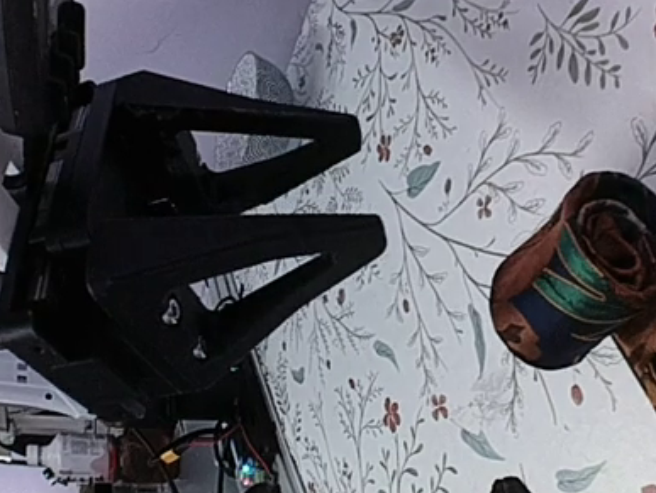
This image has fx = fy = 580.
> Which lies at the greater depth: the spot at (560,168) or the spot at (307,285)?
the spot at (560,168)
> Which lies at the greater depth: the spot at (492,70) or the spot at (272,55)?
the spot at (272,55)
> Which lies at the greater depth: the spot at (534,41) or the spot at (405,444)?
the spot at (405,444)
